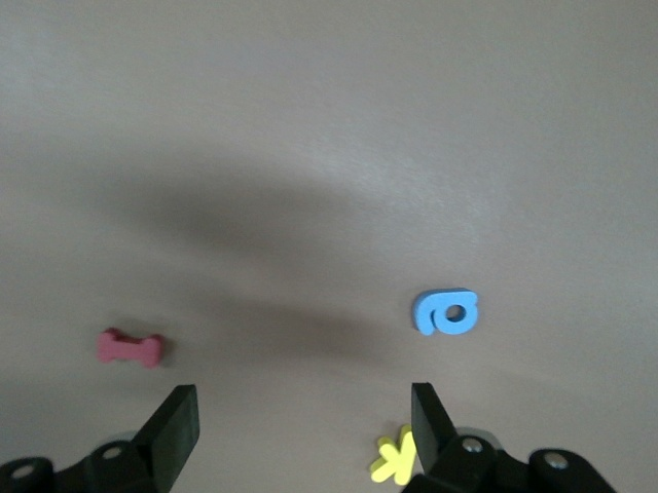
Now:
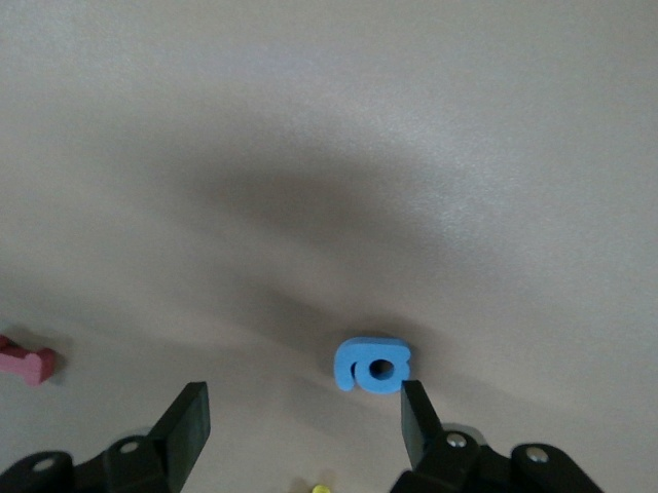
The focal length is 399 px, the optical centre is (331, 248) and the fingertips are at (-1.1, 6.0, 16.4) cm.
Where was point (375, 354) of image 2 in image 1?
[449, 301]
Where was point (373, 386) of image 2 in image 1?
[451, 328]
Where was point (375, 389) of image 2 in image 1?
[453, 331]
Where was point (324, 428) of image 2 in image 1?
[412, 369]
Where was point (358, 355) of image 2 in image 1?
[434, 304]
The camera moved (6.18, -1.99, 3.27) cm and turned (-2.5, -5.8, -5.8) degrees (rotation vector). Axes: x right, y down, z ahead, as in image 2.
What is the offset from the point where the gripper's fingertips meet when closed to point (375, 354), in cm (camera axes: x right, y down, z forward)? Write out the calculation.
Same point in image 1: (449, 301)
Lens distortion: small
Without the rotation = (449, 301) rotated by (2.5, 5.8, 5.8) degrees = (488, 299)
Disparity in x = 488 - 375 = 113 px
Pixels from centre = 488 - 331 = 157 px
Depth = (focal length * move right - pixels from centre * move ahead) / disparity = (399 * 6.18 - 157 * 3.27) / 113 = (2465.82 - 513.39) / 113 = 1952.43 / 113 = 17.3 cm
Right of the camera = (x - centre x) * depth / focal length = (375 - 331) * 17.3 / 399 = 1.9 cm
Down from the camera = (y - centre y) * depth / focal length = (354 - 248) * 17.3 / 399 = 4.6 cm
Offset = (right, down, depth) - fingertips = (1.9, 4.6, 17.3) - (-1.1, 6.0, 16.4) = (3.0, -1.4, 0.9) cm
Would closing now pinch that exact spot? maybe
